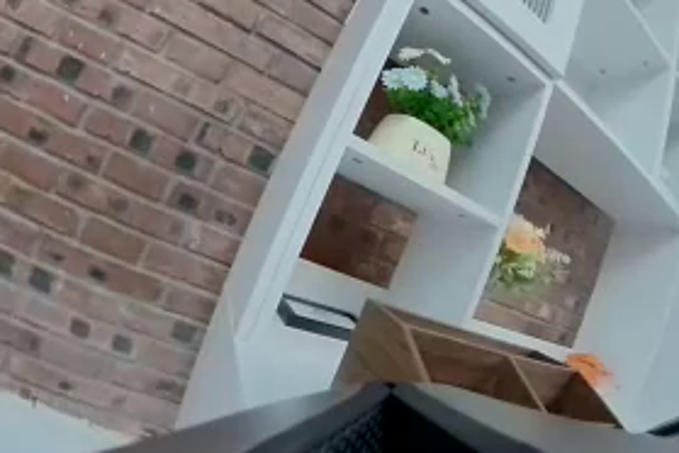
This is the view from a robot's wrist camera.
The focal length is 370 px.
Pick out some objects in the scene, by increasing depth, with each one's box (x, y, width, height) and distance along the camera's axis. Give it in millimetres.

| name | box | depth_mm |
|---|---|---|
| white flower pot | [370, 114, 80, 69] | 494 |
| orange flower bouquet | [492, 214, 77, 78] | 587 |

